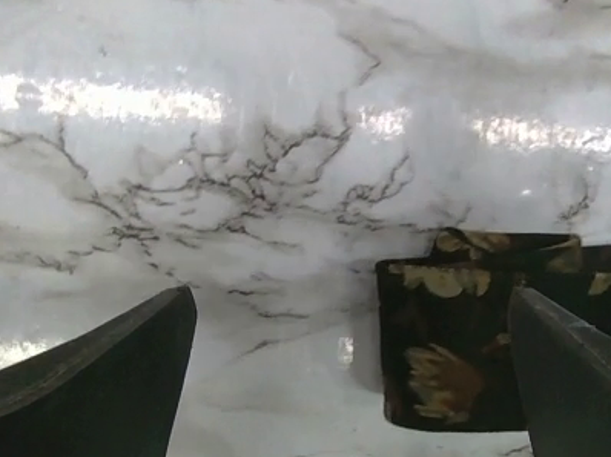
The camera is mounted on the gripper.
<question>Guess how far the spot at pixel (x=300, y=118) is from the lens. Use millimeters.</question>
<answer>Maybe 214 millimeters.</answer>
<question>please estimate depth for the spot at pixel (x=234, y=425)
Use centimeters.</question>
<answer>Approximately 22.1 centimeters.</answer>
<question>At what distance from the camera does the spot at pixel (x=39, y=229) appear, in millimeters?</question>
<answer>It's 205 millimeters away.</answer>
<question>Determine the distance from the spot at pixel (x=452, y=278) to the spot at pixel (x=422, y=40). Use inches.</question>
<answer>It comes to 3.6 inches.</answer>
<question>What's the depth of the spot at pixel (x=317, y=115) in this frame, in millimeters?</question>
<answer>214 millimeters or so.</answer>
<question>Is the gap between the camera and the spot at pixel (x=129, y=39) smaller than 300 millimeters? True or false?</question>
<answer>true</answer>
